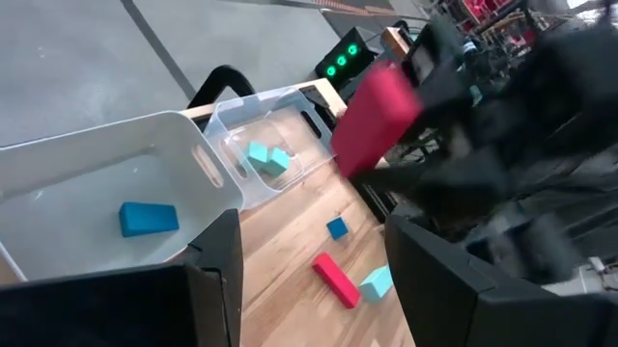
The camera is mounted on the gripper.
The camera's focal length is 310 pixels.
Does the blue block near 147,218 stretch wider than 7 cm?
No.
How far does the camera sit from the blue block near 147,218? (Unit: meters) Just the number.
0.334
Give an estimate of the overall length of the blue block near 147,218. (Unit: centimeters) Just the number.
6.0
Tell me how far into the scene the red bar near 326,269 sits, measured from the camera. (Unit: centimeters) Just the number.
46.9
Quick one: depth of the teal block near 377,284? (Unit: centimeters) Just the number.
49.9
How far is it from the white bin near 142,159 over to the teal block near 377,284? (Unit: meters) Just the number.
0.385
